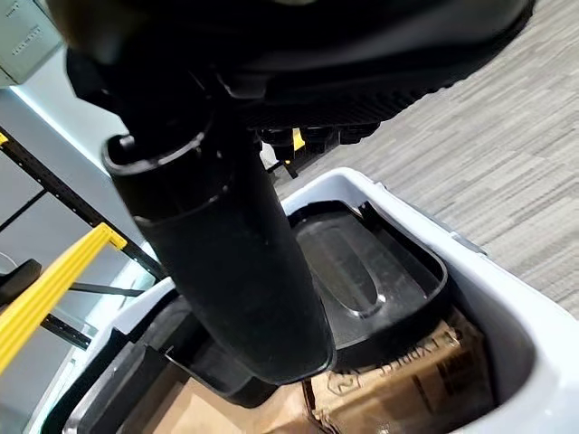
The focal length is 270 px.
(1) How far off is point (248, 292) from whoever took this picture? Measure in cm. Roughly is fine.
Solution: 8 cm
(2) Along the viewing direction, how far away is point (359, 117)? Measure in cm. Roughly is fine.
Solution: 7 cm
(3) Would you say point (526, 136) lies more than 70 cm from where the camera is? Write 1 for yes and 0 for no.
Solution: 1
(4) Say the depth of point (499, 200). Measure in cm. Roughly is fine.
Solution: 88 cm
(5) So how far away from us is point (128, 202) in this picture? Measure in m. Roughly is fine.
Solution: 0.06 m
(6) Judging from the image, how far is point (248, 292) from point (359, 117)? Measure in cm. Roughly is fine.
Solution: 5 cm
